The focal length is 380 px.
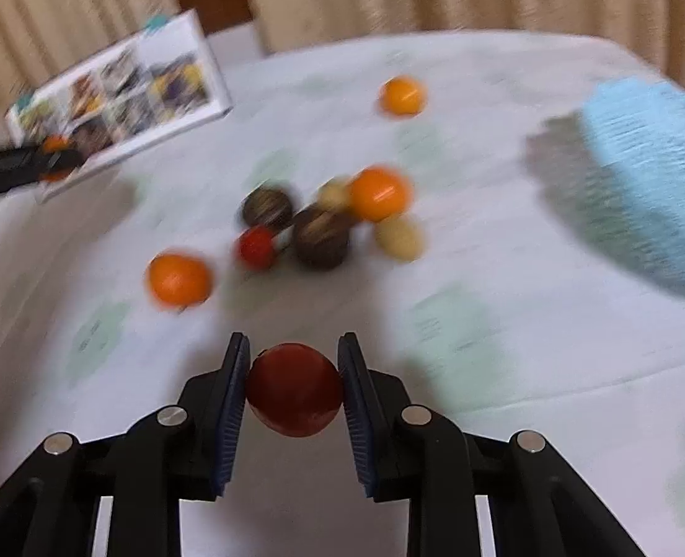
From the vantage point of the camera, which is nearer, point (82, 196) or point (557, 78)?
point (557, 78)

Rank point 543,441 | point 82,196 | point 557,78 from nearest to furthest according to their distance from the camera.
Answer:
1. point 543,441
2. point 557,78
3. point 82,196

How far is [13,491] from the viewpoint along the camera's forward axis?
0.042m

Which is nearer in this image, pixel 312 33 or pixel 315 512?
pixel 315 512

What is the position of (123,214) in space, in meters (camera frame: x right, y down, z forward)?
(-0.203, -0.058, 0.310)

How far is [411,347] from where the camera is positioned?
0.175m

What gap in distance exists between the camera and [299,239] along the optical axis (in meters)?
0.212

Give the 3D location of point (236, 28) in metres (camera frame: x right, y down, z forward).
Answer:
(-0.211, -0.531, 0.663)

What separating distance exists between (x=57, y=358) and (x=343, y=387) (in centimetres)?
21.6

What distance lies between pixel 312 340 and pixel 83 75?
43.5 cm

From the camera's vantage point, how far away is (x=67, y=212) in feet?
1.126

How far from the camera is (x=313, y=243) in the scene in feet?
0.680

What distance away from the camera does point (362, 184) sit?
21.4cm

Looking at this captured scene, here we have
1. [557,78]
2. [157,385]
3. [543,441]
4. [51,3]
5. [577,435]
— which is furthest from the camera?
[51,3]

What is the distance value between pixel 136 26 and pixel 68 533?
79.7cm

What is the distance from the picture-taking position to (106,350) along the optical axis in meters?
0.202

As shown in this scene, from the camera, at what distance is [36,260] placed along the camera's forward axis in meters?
0.291

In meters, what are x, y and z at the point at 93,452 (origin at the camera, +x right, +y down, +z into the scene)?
(-0.053, 0.040, 0.065)

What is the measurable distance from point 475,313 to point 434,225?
0.067 metres

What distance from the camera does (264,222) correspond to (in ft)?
0.766

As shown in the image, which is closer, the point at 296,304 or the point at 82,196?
the point at 296,304

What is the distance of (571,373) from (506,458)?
10.2 centimetres

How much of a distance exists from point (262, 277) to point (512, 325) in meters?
0.142
